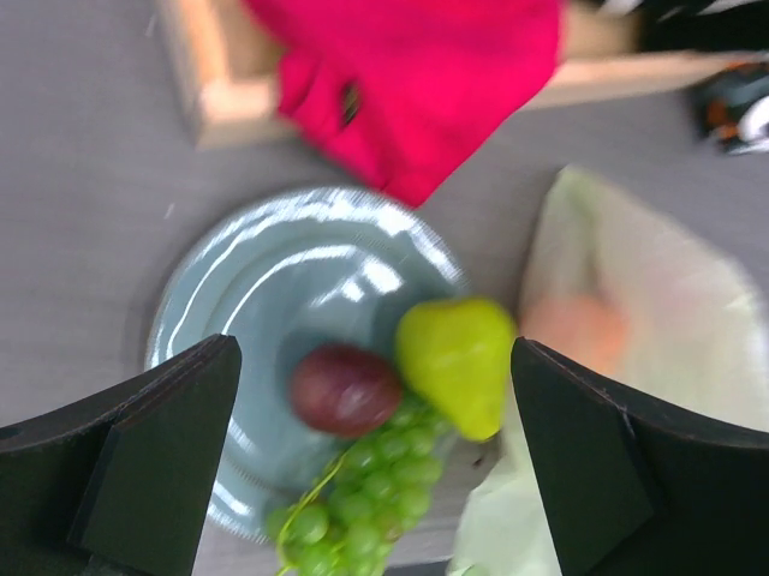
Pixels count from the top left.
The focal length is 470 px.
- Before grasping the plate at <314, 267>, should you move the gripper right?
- no
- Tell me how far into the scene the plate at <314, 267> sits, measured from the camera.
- 0.291 meters
